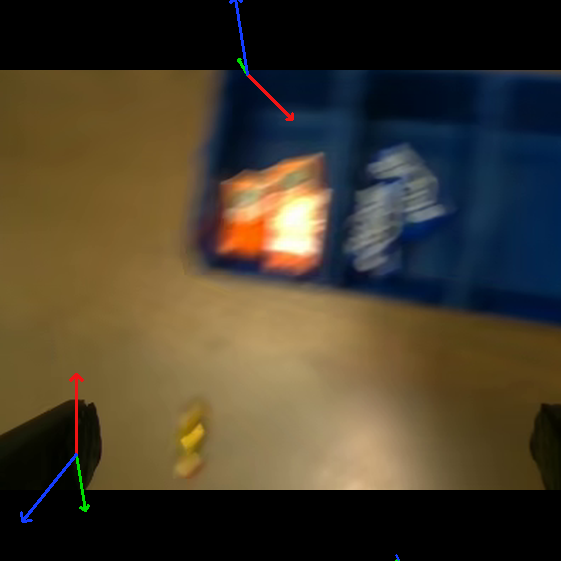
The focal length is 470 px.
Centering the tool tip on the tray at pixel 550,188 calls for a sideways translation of 0.181 m right.
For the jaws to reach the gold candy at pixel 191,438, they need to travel 0.110 m left, 0.236 m down and 0.193 m forward.
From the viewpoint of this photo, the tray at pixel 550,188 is 0.376 m away.
